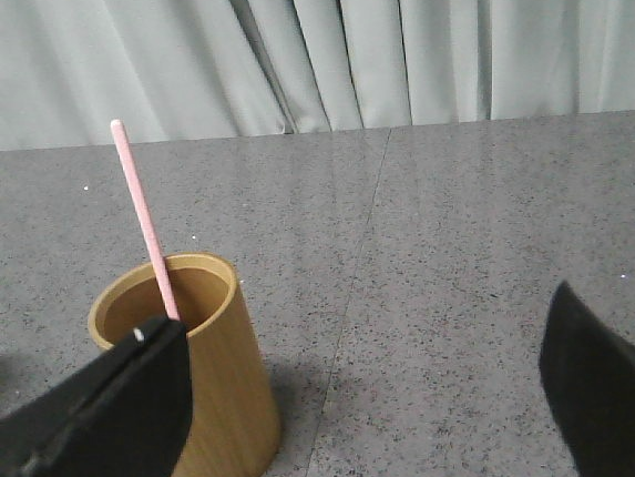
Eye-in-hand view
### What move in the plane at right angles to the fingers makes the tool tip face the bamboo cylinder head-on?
2.8 in left / 6.4 in down

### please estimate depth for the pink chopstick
10.8 in

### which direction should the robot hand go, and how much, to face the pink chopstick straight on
4.8 in left / 0.4 in up

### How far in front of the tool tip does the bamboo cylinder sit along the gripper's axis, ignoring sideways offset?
5.9 in

